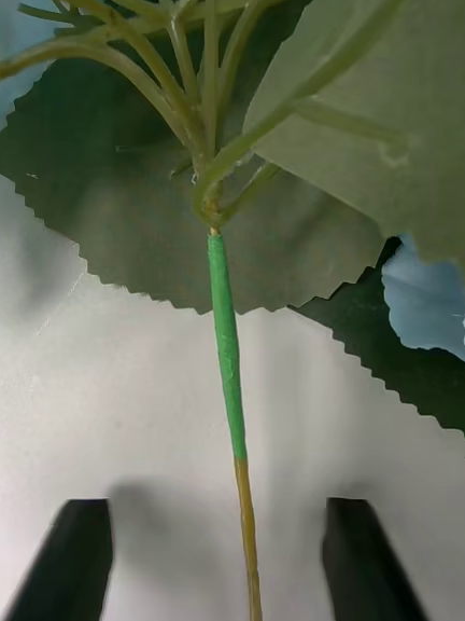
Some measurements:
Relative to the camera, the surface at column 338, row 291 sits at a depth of 0.108 m.
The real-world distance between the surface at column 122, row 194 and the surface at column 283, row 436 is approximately 0.075 m.
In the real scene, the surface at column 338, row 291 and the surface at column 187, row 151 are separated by 0.052 m, point to point.
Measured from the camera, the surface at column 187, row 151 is 0.105 m away.
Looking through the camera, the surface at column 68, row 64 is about 0.103 m away.
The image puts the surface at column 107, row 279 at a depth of 0.107 m.
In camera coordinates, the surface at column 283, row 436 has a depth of 0.110 m.
